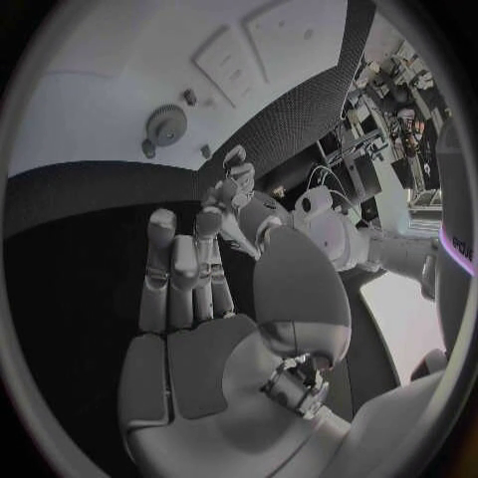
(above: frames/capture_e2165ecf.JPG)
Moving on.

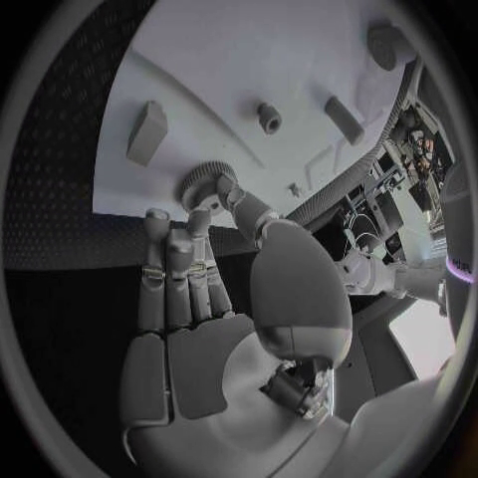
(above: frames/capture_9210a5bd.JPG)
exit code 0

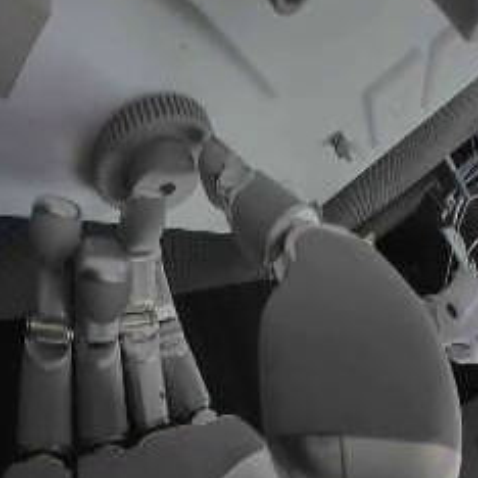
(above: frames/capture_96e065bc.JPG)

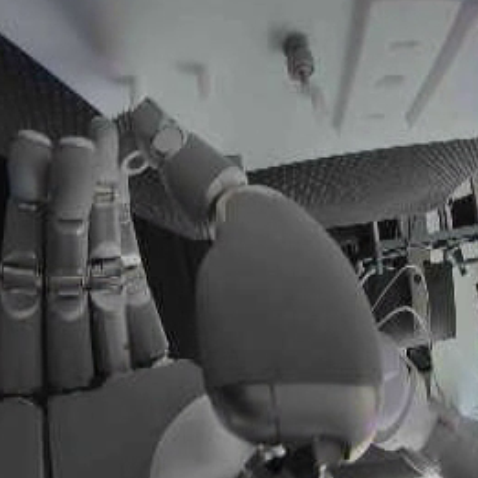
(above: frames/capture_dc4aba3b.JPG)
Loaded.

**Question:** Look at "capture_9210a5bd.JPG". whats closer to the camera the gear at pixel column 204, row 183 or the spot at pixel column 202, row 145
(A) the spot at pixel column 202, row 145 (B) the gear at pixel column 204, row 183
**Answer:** A

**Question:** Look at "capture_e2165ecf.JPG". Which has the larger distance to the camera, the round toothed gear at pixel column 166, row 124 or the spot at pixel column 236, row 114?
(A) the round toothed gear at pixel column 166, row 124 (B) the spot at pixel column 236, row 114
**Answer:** B

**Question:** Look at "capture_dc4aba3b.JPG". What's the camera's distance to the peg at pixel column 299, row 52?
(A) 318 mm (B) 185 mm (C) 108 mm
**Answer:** C

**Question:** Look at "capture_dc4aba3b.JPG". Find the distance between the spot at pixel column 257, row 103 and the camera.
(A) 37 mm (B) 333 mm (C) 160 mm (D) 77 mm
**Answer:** C

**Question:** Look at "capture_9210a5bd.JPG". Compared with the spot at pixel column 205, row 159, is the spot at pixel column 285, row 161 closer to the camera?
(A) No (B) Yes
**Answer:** A

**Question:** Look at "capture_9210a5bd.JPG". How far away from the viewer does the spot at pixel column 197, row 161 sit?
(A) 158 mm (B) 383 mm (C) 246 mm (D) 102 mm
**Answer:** D

